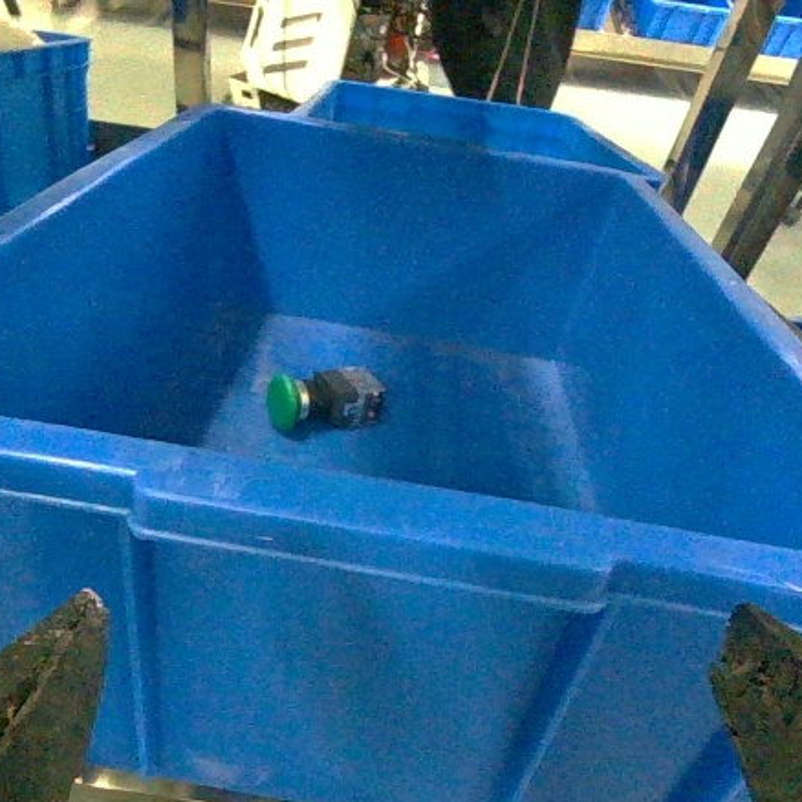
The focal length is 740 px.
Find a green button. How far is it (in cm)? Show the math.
Location: (284, 403)
Opposite edges: (284, 374), (284, 431)
Apparent size = 431 - 374 = 57 px
Real size ≈ 3.9 cm
Depth = focal length × real size / apparent size = 740 × 3.9 / 57 = 50.6 cm
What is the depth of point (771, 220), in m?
0.905
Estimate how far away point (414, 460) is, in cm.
50.2
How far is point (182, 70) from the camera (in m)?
0.870
